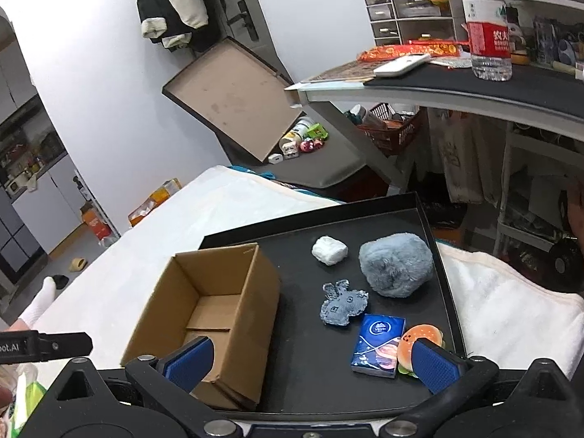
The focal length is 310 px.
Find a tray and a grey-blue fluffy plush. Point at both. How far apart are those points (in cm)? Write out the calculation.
Tray: pixel (308, 377), depth ≈ 34.6 cm
Grey-blue fluffy plush: pixel (396, 263), depth ≈ 34.5 cm
Offset across the image ≈ 16.7 cm
Depth offset = 34.6 - 34.5 = 0.1 cm
Total distance = √(offset across the image² + depth offset²) = √(16.7² + 0.1²) = 16.7 cm
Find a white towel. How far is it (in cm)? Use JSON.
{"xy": [513, 321], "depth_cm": 30.5}
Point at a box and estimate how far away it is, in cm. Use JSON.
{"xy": [217, 293], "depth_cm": 46.7}
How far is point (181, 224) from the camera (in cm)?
71.5
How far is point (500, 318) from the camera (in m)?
0.313
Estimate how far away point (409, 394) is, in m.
0.298
